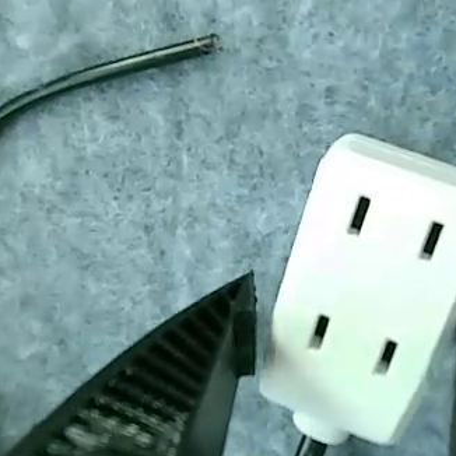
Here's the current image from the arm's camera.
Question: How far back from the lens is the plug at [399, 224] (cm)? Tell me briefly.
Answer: From the viewpoint of this photo, the plug at [399, 224] is 10.2cm away.

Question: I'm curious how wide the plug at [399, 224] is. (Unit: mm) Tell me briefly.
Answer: The real width of the plug at [399, 224] is roughly 30mm.

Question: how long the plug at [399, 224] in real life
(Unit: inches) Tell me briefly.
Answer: The maximum extent of the plug at [399, 224] is roughly 2.2in.

